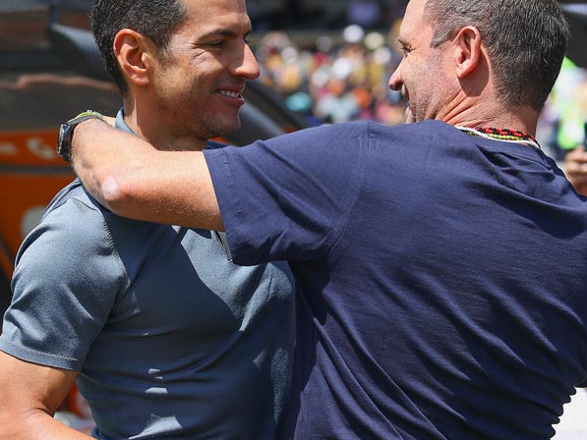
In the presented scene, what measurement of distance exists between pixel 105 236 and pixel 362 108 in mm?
32173

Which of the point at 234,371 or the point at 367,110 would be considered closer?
the point at 234,371

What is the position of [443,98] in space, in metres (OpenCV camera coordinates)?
(0.25, -0.21, 3.65)

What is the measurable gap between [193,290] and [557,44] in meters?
0.77

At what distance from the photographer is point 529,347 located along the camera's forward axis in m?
3.51

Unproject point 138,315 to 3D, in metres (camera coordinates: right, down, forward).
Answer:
(-0.27, 0.17, 3.75)

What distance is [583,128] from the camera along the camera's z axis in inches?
272

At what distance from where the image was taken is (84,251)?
11.9 feet

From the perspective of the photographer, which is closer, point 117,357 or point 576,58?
point 117,357

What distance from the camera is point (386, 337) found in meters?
3.44

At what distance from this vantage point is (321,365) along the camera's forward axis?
3.58 m

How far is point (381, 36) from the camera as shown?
43338mm

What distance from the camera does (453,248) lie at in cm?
336

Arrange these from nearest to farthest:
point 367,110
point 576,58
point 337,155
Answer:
point 337,155
point 576,58
point 367,110

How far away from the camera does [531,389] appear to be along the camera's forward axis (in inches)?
140

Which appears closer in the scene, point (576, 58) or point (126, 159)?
point (126, 159)

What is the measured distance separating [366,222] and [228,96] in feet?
2.73

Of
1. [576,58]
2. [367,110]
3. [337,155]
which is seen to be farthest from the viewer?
[367,110]

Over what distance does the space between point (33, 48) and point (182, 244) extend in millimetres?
2358

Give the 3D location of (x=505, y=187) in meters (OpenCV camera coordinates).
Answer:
(0.33, -0.05, 3.40)

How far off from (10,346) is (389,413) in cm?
64

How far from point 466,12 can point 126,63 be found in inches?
30.5

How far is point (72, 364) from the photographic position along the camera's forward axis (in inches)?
143
